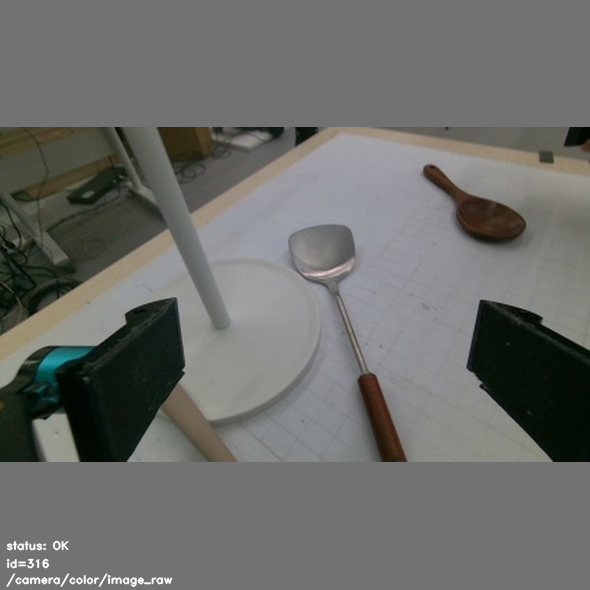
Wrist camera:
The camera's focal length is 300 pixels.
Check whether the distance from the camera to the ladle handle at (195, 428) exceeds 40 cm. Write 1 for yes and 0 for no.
0
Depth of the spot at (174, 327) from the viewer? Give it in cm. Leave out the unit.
8.9
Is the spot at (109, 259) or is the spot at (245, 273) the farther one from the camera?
spot at (109, 259)
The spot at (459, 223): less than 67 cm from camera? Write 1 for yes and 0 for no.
1
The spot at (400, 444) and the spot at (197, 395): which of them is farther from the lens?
spot at (197, 395)
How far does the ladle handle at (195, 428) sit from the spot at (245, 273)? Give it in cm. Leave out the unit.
19.0
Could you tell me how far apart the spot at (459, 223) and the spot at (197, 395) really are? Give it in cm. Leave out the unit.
39.2
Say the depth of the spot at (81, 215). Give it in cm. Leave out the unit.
180.8
